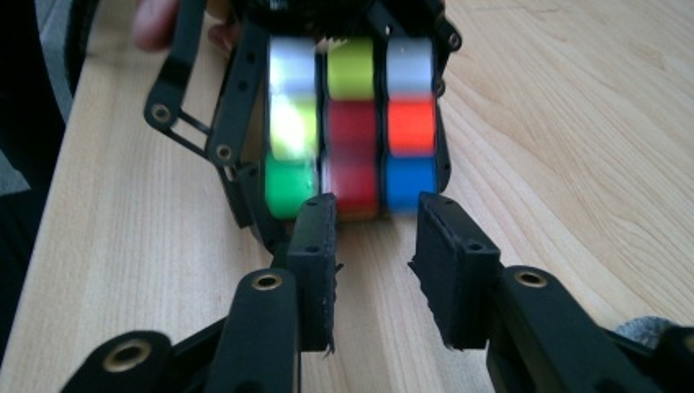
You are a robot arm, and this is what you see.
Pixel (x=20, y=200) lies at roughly 9.4 inches from the camera.
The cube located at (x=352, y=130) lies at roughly 5.2 inches from the camera.
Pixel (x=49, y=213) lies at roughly 6.2 inches from the camera.
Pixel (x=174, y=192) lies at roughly 6.7 inches from the camera.
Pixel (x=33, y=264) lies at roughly 5.7 inches from the camera.
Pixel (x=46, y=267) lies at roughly 5.7 inches from the camera.
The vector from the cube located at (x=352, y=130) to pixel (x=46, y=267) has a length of 5.4 inches.
